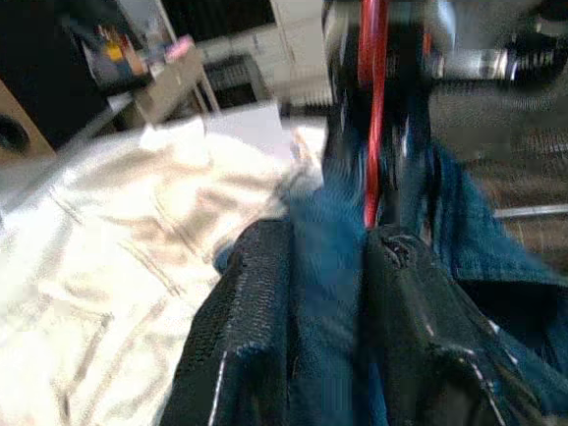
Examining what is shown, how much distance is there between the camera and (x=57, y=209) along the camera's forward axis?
1.564 feet

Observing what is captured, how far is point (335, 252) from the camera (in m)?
0.094

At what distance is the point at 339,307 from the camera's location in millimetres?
86

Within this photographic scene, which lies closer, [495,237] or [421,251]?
[421,251]

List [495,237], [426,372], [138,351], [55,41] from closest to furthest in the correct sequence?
[426,372]
[495,237]
[138,351]
[55,41]

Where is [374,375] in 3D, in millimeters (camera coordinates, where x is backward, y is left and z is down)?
(-80, -18, 33)

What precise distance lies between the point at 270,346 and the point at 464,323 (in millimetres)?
30

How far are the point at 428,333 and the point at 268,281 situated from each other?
0.027 metres

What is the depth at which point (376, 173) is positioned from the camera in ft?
0.482

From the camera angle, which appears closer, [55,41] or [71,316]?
[71,316]

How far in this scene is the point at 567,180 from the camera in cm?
74.7

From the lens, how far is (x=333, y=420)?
0.076 m

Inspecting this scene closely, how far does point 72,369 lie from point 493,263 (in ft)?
1.147

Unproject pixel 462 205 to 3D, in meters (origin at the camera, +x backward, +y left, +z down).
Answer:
(-0.202, -0.091, -0.004)

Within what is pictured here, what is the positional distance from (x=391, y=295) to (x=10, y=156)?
1.182 metres

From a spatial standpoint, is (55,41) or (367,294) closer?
(367,294)

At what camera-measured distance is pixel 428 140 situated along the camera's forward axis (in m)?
0.165

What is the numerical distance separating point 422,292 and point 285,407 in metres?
0.030

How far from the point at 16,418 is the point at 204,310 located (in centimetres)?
38.6

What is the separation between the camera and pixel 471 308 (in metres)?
0.065

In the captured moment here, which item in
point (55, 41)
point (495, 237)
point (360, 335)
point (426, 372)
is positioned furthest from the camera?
point (55, 41)

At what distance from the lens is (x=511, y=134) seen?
766 millimetres

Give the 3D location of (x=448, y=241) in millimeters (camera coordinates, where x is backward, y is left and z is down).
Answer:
(-203, -84, 15)
